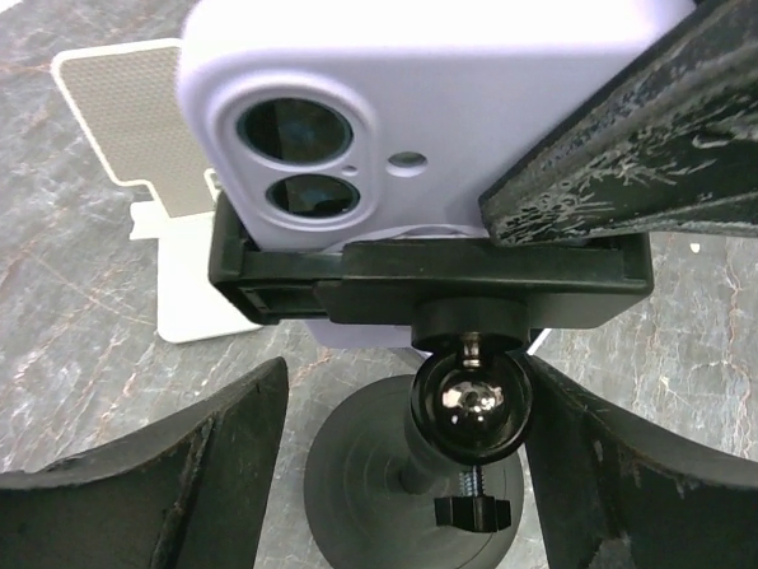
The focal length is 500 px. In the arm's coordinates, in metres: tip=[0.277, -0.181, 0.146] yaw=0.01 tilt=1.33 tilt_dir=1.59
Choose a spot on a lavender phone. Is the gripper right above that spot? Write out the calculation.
Lavender phone: at (413, 116)
Spot straight below the gripper: (402, 369)
Error right in the picture ≈ 0.005 m
Error up in the picture ≈ 0.005 m
Picture right, in the arm's axes = (cos(yaw), sin(yaw)) = (cos(0.01), sin(0.01)) = (1.000, 0.010)
Picture up, in the arm's axes = (-sin(yaw), cos(yaw)) = (-0.010, 1.000)
Move = error right × picture right + error up × picture up = 0.005 × (1.000, 0.010) + 0.005 × (-0.010, 1.000) = (0.005, 0.005) m
New position = tip + move = (0.277, -0.181) + (0.005, 0.005) = (0.282, -0.176) m
Distance to move = √(0.005² + 0.005²) = 0.007 m
Lined up (within 0.02 m)? 0.007 < 0.02, so yes
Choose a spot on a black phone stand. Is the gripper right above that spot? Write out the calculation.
Black phone stand: at (413, 535)
Spot straight below the gripper: (402, 369)
Error right in the picture ≈ 0.001 m
Error up in the picture ≈ -0.043 m
Picture right, in the arm's axes = (cos(yaw), sin(yaw)) = (cos(0.01), sin(0.01)) = (1.000, 0.010)
Picture up, in the arm's axes = (-sin(yaw), cos(yaw)) = (-0.010, 1.000)
Move = error right × picture right + error up × picture up = 0.001 × (1.000, 0.010) + (-0.043) × (-0.010, 1.000) = (0.001, -0.043) m
New position = tip + move = (0.277, -0.181) + (0.001, -0.043) = (0.278, -0.224) m
Distance to move = √(0.001² + (-0.043)²) = 0.043 m
Lined up (within 0.02 m)? 0.043 ≥ 0.02, so no
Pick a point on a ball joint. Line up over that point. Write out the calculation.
Ball joint: at (471, 401)
Spot straight below the gripper: (402, 369)
Error right in the picture ≈ 0.016 m
Error up in the picture ≈ -0.020 m
Picture right, in the arm's axes = (cos(yaw), sin(yaw)) = (cos(0.01), sin(0.01)) = (1.000, 0.010)
Picture up, in the arm's axes = (-sin(yaw), cos(yaw)) = (-0.010, 1.000)
Move = error right × picture right + error up × picture up = 0.016 × (1.000, 0.010) + (-0.020) × (-0.010, 1.000) = (0.016, -0.020) m
New position = tip + move = (0.277, -0.181) + (0.016, -0.020) = (0.293, -0.201) m
Distance to move = √(0.016² + (-0.020)²) = 0.026 m
Lined up already (within 0.02 m)? 0.026 ≥ 0.02, so no
